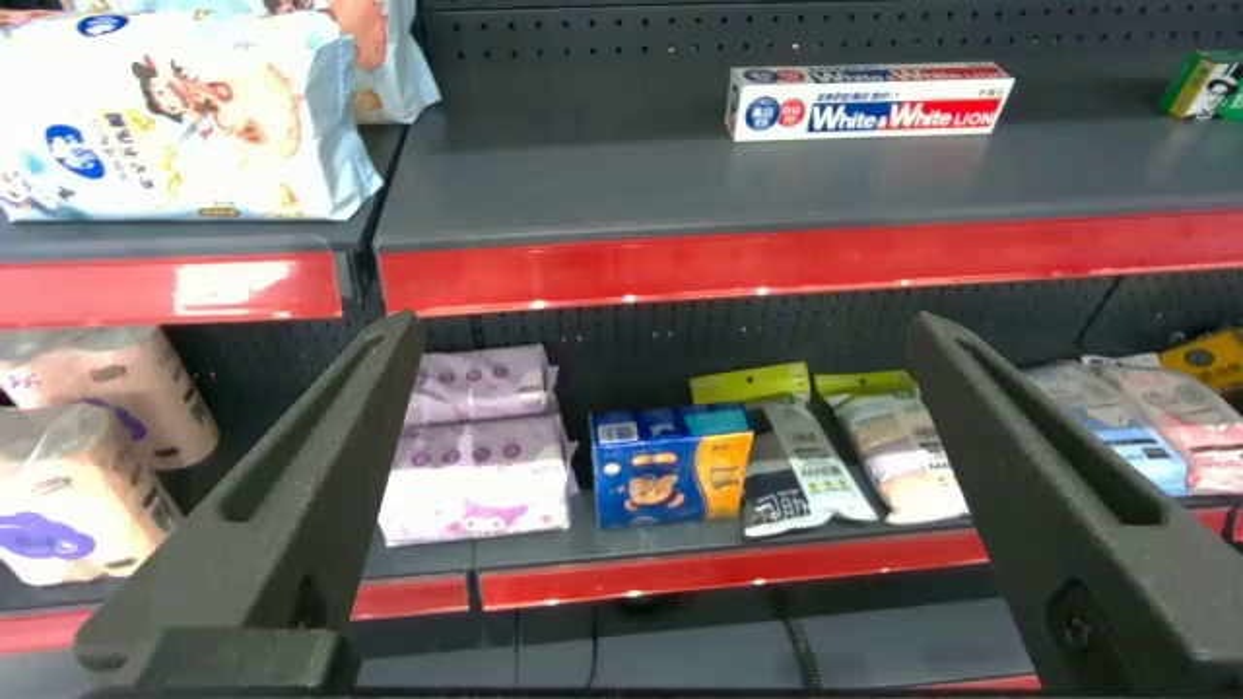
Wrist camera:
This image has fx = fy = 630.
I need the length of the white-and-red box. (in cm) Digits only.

22.3

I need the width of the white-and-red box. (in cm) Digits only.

5.4

